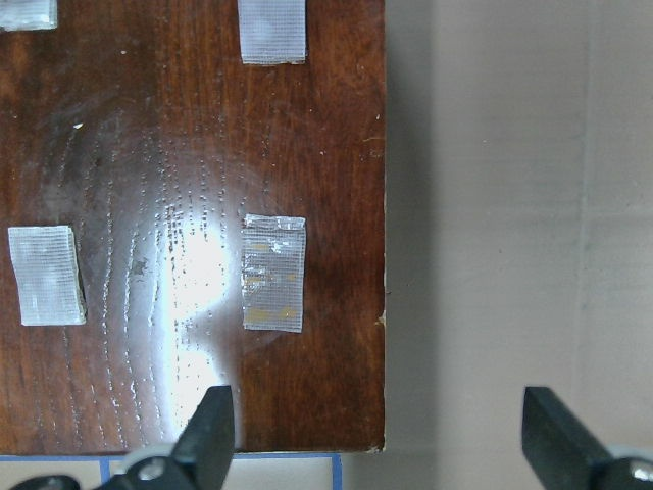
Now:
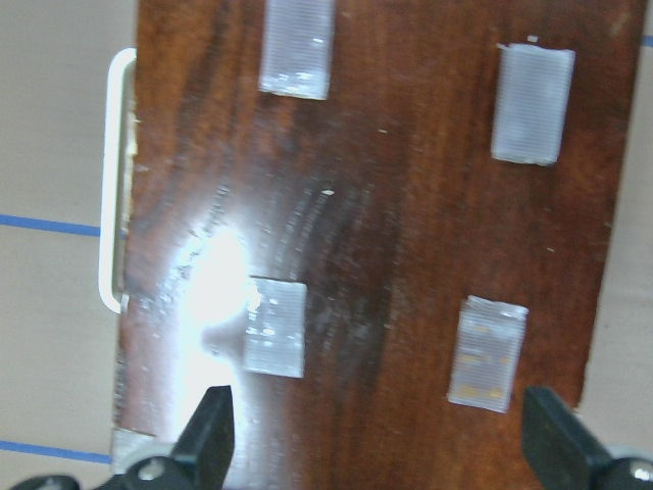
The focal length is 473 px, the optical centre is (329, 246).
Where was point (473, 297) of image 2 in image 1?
[250, 215]
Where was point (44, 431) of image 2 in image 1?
out of view
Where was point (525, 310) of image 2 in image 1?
[306, 221]
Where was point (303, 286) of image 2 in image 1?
[68, 228]
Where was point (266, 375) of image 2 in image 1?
[48, 326]
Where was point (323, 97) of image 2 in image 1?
[55, 25]
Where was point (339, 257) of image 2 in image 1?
[102, 193]
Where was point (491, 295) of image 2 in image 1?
[268, 210]
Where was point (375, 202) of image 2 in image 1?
[129, 128]
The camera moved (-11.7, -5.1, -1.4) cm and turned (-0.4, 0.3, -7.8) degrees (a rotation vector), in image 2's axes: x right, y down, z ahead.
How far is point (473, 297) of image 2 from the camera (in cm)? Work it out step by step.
Same point in image 1: (250, 215)
Lens distortion: small
Corrected for the turn = (250, 215) rotated by (0.4, -0.3, 7.8) degrees = (253, 201)
Disparity in x = 253 - 473 = -220 px
Pixels from centre = 253 - 329 = -76 px
Depth = (focal length × move right - pixels from centre × move ahead) / disparity = (473 × (-11.7) - (-76) × (-1.4)) / (-220) = (-5534.1 - 106.4) / (-220) = -5640.5 / (-220) = 25.6 cm
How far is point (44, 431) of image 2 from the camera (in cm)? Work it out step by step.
Same point in image 1: out of view, so can't triangulate
Estimated depth ≈ 47.9 cm
